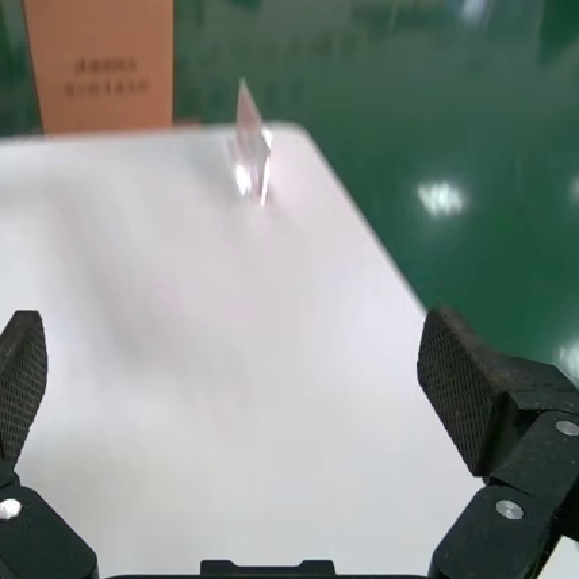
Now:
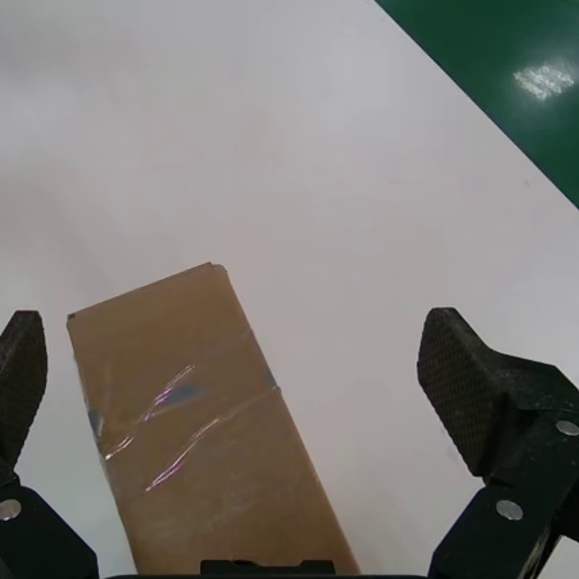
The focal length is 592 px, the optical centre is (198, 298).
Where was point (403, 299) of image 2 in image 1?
out of view
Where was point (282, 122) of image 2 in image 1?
[371, 464]
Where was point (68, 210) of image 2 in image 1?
[159, 512]
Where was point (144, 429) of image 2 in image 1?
out of view
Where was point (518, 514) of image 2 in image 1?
on the gripper
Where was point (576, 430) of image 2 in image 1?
on the gripper
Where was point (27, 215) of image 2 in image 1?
[120, 508]
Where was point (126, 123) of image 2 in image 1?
[226, 430]
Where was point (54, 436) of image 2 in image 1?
out of view
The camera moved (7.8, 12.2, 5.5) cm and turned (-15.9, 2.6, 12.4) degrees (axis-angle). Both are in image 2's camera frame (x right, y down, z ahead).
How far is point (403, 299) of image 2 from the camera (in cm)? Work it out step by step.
In image 1: out of view, so can't triangulate
Estimated depth ~ 45.1 cm
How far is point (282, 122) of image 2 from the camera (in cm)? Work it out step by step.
In image 1: (371, 464)
Lens distortion: small
With the camera's turn undone = (371, 464) rotated by (15.9, -2.6, -12.4) degrees = (351, 260)
Disparity in y = 260 - 122 = 138 px
Pixels from centre = 260 - 298 = -38 px
Depth = (focal length * move down - pixels from centre * move ahead) / disparity = (592 * 12.2 - (-38) * 5.5) / 138 = (7222.4 - (-209)) / 138 = 7431.4 / 138 = 53.9 cm
